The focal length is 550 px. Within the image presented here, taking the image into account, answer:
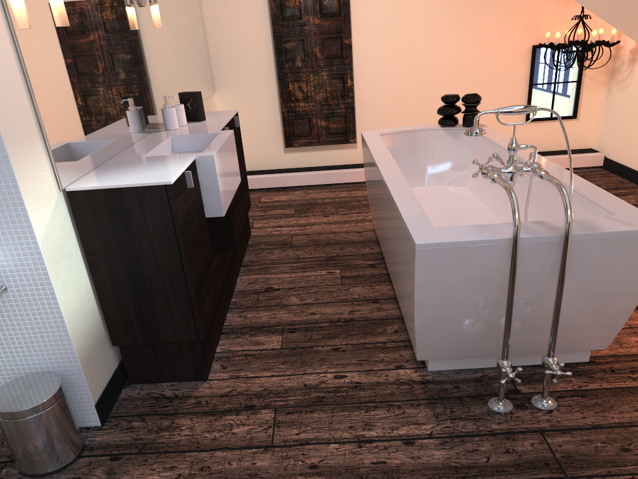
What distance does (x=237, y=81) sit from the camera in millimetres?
4804

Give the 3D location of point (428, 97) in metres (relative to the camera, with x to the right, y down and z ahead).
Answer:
(0.97, -1.45, 4.88)

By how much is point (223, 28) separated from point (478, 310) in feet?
12.1

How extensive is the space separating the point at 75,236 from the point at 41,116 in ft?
1.38

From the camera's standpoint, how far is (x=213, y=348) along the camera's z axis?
2.43 meters

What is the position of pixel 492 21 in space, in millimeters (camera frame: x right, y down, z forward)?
(1458, -2015, 4637)

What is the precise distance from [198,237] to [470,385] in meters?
1.21

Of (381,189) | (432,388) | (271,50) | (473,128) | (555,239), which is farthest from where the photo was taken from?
(271,50)

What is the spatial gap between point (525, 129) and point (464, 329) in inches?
141

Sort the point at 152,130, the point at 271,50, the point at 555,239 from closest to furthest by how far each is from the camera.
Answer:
the point at 555,239 < the point at 152,130 < the point at 271,50

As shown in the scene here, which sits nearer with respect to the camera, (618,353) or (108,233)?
(108,233)

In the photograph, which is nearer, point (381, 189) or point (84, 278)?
point (84, 278)

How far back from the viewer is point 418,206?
6.80 ft

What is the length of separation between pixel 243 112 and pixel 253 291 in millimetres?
2426

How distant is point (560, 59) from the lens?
4.75 meters

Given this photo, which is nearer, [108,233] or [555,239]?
[555,239]

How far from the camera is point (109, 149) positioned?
90.6 inches

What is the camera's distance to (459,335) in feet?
6.65

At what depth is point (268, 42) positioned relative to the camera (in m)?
4.68

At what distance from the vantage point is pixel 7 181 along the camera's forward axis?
1.61 m

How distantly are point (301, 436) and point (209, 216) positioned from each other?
3.28ft

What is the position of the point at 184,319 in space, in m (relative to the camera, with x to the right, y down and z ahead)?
(-0.52, 0.22, 2.12)

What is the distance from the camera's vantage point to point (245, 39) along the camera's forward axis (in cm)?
467
